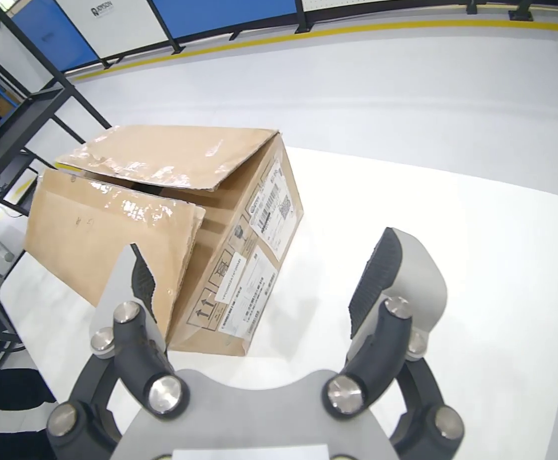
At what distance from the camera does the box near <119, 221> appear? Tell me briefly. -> About 218 mm.
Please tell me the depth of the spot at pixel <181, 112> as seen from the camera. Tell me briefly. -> Roughly 1897 mm from the viewpoint.
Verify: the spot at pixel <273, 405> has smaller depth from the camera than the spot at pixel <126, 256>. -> yes
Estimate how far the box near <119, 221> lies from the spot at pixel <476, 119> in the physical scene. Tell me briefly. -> Approximately 1488 mm.
